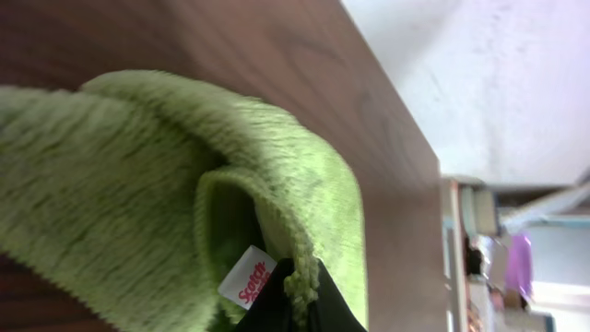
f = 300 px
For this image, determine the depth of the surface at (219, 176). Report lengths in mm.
Approx. 100 mm
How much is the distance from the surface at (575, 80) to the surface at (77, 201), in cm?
Approx. 64.6 cm
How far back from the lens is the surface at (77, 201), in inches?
Approx. 3.2 in
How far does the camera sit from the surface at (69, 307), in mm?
Approx. 88 mm
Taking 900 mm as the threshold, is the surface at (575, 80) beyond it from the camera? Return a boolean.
False
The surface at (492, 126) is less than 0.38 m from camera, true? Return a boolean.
False
